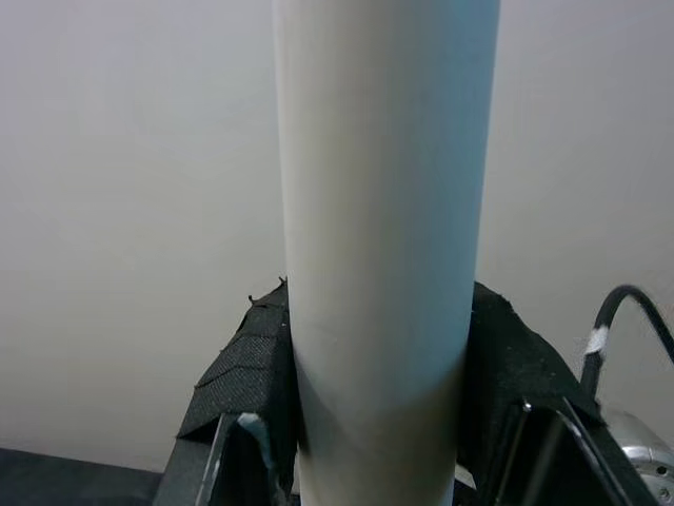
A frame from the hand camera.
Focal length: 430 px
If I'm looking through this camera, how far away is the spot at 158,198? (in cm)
Roughly 36.1 centimeters
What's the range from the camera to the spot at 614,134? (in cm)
Roughly 37.4 centimeters
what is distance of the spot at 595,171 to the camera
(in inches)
Roughly 15.1 inches
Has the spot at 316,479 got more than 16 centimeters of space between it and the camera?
No
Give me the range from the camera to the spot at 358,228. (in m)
Roughly 0.060 meters
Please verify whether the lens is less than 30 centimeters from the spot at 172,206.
No
